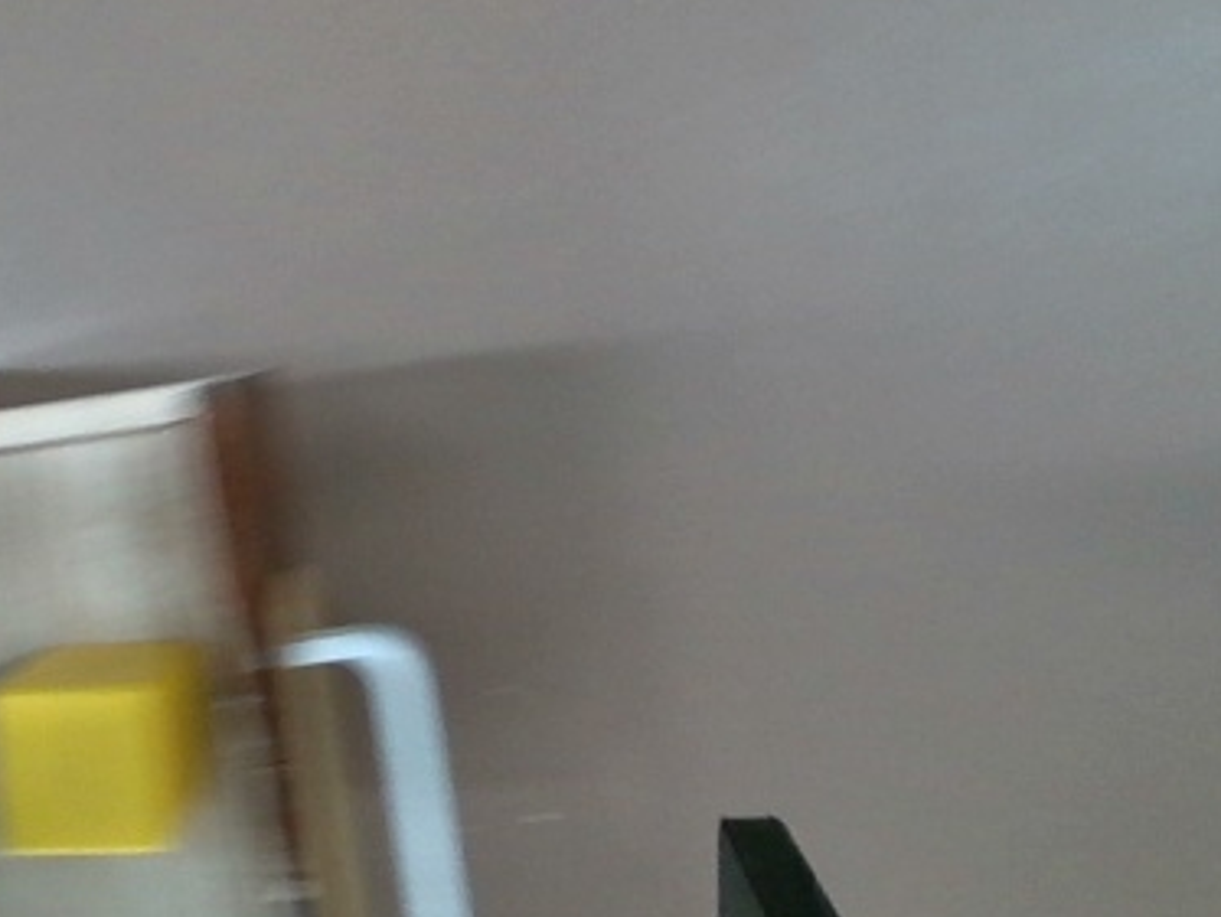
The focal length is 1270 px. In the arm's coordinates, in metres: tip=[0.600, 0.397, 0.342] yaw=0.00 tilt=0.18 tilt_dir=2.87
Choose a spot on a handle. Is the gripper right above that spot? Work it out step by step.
Handle: pixel (383, 657)
Where the gripper would land: (545, 477)
Offset right in the image ≈ -0.040 m
Offset up in the image ≈ -0.037 m
Image right, in the arm's axes = (cos(yaw), sin(yaw)) = (cos(0.00), sin(0.00)) = (1.000, 0.000)
Image up, in the arm's axes = (-sin(yaw), cos(yaw)) = (0.000, 1.000)
Move = offset right × image right + offset up × image up = -0.040 × (1.000, 0.000) + (-0.037) × (0.000, 1.000) = (-0.040, -0.037) m
Goal = tip + move = (0.600, 0.397) + (-0.040, -0.037) = (0.560, 0.360) m
Distance to move = √((-0.040)² + (-0.037)²) = 0.054 m
Lined up (within 0.02 m)? 0.054 ≥ 0.02, so no
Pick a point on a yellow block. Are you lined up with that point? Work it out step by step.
Yellow block: pixel (93, 726)
Where the gripper would land: (545, 477)
Offset right in the image ≈ -0.120 m
Offset up in the image ≈ -0.052 m
Image right, in the arm's axes = (cos(yaw), sin(yaw)) = (cos(0.00), sin(0.00)) = (1.000, 0.000)
Image up, in the arm's axes = (-sin(yaw), cos(yaw)) = (0.000, 1.000)
Move = offset right × image right + offset up × image up = -0.120 × (1.000, 0.000) + (-0.052) × (0.000, 1.000) = (-0.120, -0.052) m
Goal = tip + move = (0.600, 0.397) + (-0.120, -0.052) = (0.480, 0.345) m
Distance to move = √((-0.120)² + (-0.052)²) = 0.131 m
Lined up (within 0.02 m)? 0.131 ≥ 0.02, so no
